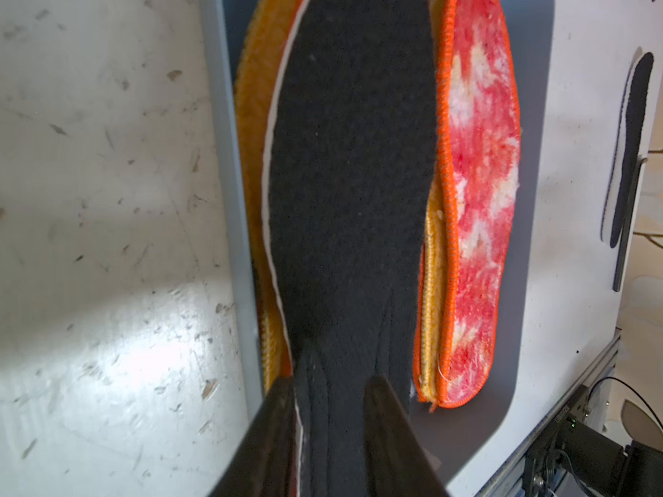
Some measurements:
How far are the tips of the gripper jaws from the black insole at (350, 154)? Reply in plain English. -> The Euclidean distance from the gripper fingertips to the black insole at (350, 154) is 71 mm.
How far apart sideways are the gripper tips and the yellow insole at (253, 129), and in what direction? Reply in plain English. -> The side offset from the fingertips to the yellow insole at (253, 129) works out to 26 mm left.
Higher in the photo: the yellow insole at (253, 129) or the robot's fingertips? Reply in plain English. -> The yellow insole at (253, 129) is higher in the photo.
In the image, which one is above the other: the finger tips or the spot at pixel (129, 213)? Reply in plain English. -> In the image, the spot at pixel (129, 213) is above the finger tips.
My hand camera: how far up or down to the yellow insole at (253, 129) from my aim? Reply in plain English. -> The vertical component of the yellow insole at (253, 129)'s offset from the gripper axis, in the wrist image, is 64 mm up.
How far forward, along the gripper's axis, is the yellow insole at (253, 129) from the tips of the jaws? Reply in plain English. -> Measured along the approach axis, the fingertips are short of the yellow insole at (253, 129) by 44 mm.
